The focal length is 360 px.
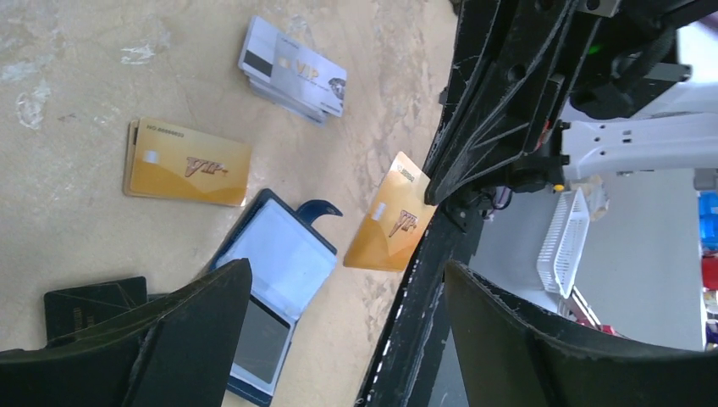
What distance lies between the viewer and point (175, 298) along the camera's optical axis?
0.10 m

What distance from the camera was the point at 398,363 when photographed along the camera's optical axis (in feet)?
1.44

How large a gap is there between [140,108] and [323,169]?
0.564 feet

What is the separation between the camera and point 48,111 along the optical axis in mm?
228

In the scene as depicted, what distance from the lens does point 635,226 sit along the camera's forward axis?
7.789 feet

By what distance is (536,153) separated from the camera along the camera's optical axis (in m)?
0.47

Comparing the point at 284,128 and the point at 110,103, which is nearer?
the point at 110,103

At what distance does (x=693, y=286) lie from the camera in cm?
209.5

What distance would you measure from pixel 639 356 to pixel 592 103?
293 mm

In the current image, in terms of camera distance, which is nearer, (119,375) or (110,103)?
(119,375)

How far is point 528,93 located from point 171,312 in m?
0.21

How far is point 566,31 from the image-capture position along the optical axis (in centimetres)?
18.7

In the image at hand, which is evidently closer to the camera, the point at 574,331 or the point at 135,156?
the point at 574,331

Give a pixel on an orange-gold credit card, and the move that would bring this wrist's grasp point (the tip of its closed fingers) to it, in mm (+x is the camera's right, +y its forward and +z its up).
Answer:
[390, 224], offset (21, 36, 15)

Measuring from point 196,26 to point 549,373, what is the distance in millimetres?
340

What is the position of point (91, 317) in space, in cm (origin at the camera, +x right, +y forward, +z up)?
(-17.3, 22.8, -7.0)

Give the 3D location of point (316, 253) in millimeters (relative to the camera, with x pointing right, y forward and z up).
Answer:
(-46, 349, -44)

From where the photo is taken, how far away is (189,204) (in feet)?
0.93
